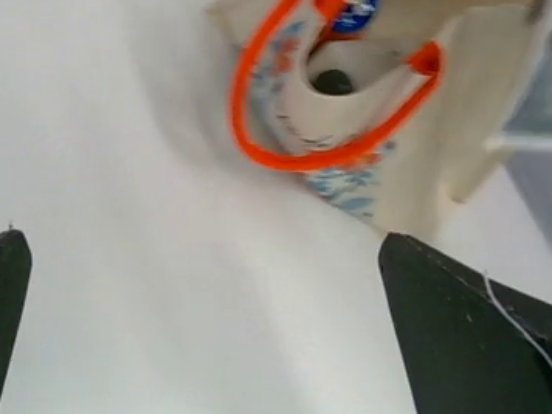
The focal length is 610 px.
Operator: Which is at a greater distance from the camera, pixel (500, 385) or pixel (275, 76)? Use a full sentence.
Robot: Given pixel (500, 385) and pixel (275, 76), the farther one from the lens is pixel (275, 76).
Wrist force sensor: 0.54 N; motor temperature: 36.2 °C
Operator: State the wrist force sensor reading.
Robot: 0.54 N
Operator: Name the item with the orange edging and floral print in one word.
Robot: Bag
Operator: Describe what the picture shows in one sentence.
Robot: A blurry close-up shows a cream bag with an orange edge and a blue floral pattern on a white surface, with dark gripper fingers at the left and right edges.
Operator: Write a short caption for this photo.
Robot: A patterned fabric bag with bright trim sits on a white surface near a gripper.
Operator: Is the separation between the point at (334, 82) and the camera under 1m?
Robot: yes
